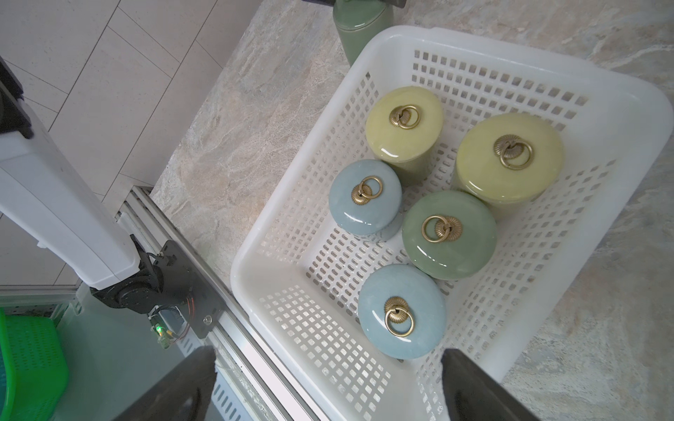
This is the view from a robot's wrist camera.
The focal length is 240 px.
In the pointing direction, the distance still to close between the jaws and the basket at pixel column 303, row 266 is 24 centimeters.
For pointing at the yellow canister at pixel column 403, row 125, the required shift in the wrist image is up.
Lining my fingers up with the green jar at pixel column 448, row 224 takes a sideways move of 11 centimeters to the right.
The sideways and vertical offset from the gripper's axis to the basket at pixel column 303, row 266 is 4 centimeters to the left and 14 centimeters down.
